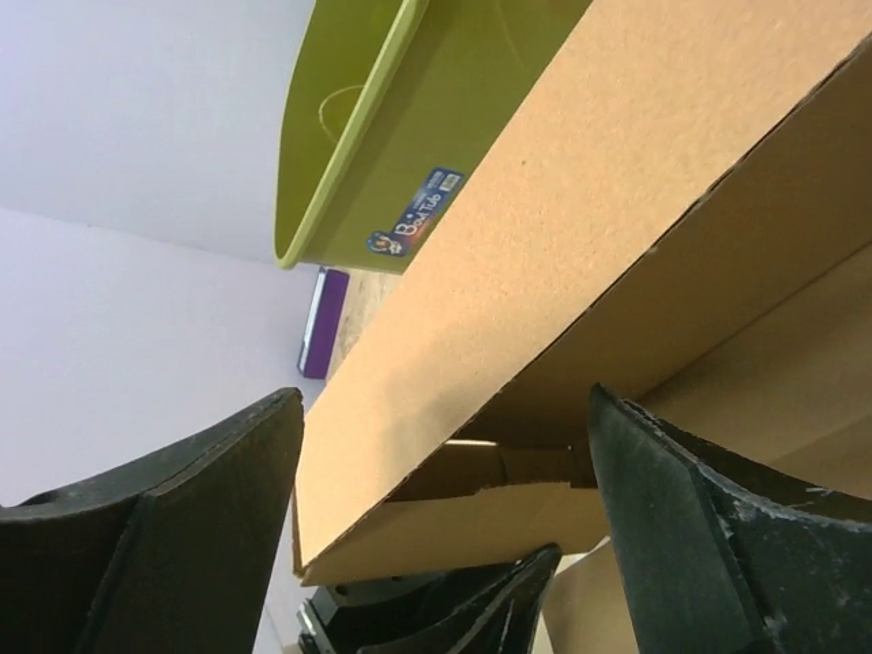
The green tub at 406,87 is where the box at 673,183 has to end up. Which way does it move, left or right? Left.
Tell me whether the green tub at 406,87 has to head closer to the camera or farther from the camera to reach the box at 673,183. Closer.
